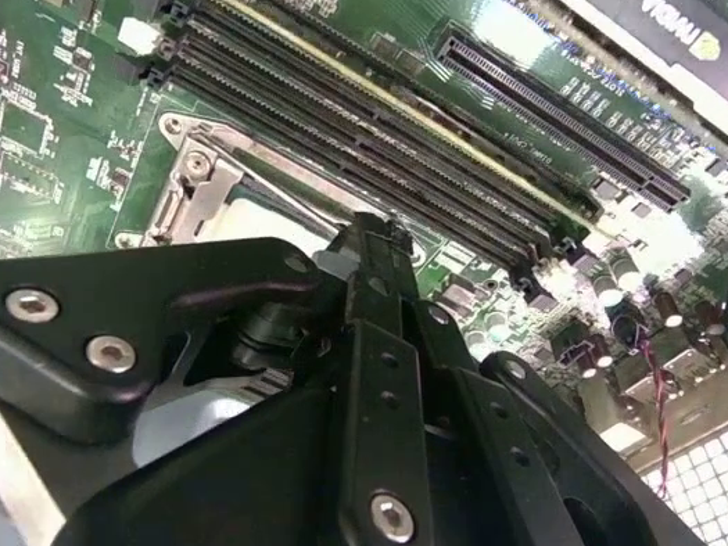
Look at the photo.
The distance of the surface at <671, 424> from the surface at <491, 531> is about 17 centimeters.
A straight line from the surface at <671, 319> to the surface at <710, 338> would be 2 centimeters long.
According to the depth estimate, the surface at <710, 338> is 21 centimeters from the camera.
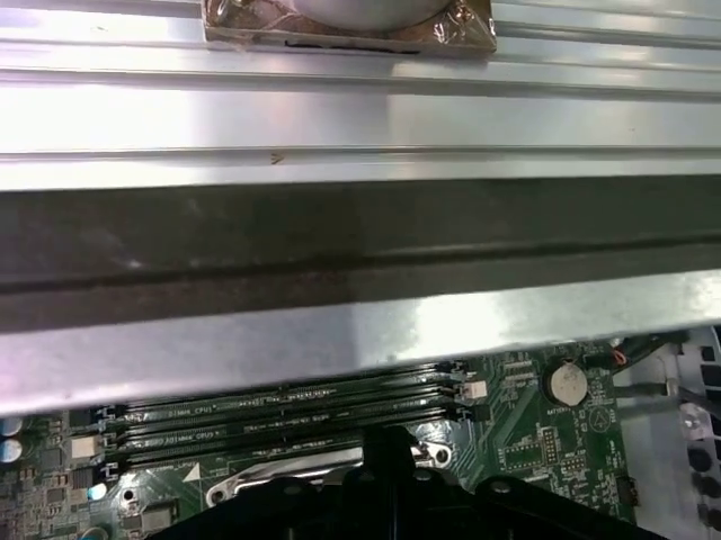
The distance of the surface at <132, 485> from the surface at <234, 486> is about 4 centimeters.
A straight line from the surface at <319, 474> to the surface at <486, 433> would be 8 centimeters long.
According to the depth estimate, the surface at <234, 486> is 17 centimeters from the camera.
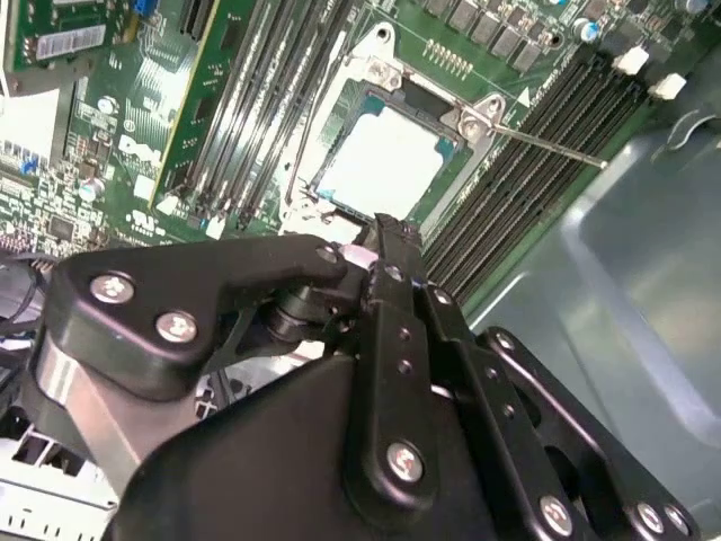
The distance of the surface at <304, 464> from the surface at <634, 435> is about 13 centimeters.
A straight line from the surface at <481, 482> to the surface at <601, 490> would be 3 centimeters long.
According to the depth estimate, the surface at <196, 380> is 7 centimeters from the camera.
